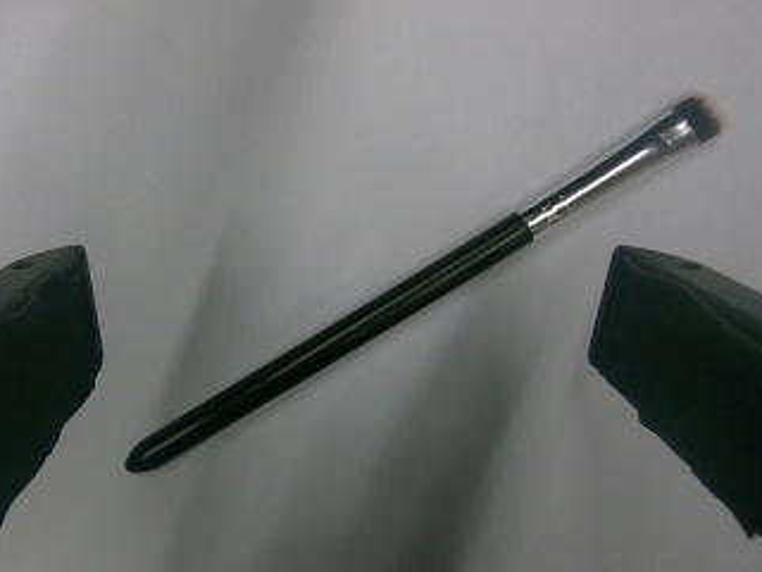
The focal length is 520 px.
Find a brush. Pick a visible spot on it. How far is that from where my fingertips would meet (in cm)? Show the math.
Where the fingertips would meet: pixel (353, 295), depth ≈ 11.2 cm
Brush: pixel (398, 311), depth ≈ 11.7 cm
Forward = object depth - fingertip depth = 11.7 - 11.2 = 0.5 cm
Right of the fingertips ≈ 1.1 cm
Down from the fingertips ≈ 0.4 cm
Total distance = √(forward² + right² + down²) = √(0.5² + 1.1² + 0.4²) = 1.3 cm
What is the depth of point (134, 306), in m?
0.12
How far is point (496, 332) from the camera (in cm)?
11.7
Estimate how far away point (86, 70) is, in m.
0.12
